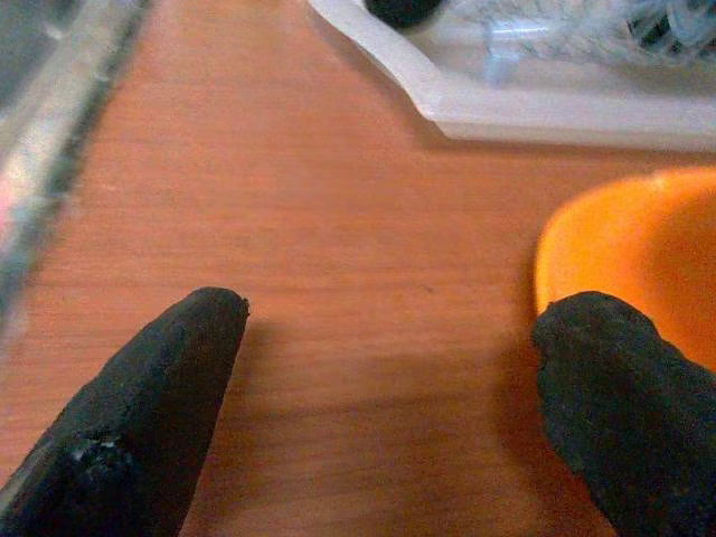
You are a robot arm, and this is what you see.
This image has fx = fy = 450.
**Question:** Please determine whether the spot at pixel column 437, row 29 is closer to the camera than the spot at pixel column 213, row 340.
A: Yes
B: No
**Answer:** B

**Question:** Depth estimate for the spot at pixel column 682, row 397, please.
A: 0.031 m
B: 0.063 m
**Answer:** B

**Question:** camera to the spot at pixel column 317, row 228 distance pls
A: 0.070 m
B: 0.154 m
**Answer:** B

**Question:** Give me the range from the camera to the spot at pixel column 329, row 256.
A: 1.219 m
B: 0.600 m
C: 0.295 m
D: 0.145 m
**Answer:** D

